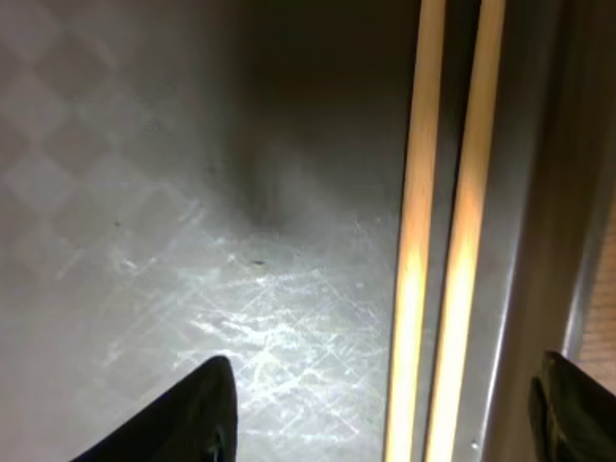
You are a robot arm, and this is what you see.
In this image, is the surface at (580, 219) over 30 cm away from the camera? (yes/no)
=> no
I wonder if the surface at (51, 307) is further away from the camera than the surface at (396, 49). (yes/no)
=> yes
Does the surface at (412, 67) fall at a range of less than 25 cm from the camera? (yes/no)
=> yes
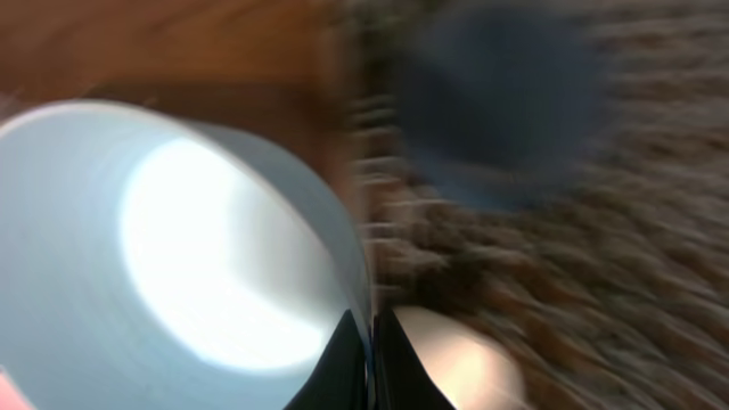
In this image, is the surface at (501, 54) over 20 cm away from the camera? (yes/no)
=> yes
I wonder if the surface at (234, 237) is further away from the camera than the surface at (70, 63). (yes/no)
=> no
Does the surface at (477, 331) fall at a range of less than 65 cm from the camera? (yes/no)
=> yes
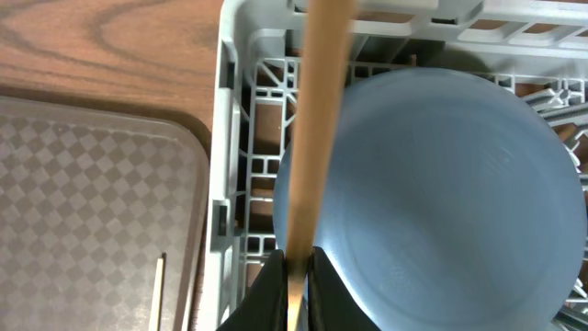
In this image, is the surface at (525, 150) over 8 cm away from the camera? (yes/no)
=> yes
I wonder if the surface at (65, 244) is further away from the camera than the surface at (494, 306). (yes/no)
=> yes
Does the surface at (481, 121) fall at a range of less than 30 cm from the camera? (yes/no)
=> yes
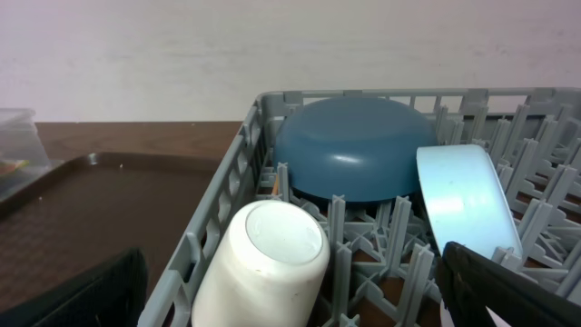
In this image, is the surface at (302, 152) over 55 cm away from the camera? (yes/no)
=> no
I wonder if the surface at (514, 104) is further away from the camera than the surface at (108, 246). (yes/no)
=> yes
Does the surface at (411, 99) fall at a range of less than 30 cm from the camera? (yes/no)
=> no
